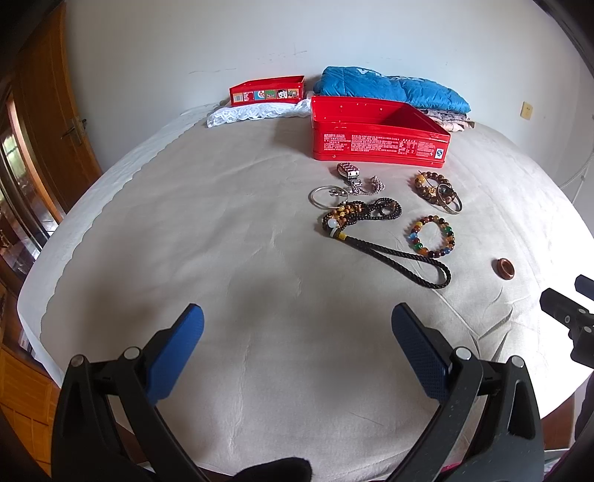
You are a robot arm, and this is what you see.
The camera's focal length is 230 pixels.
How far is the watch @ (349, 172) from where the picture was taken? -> Around 12.3 inches.
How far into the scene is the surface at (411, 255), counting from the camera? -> Around 8.5 inches.
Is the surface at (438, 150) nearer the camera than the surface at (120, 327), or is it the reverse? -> The surface at (120, 327).
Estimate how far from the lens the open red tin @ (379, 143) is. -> Around 13.1 inches.
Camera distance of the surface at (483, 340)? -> Around 5.7 inches.
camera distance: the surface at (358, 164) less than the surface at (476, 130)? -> Yes.
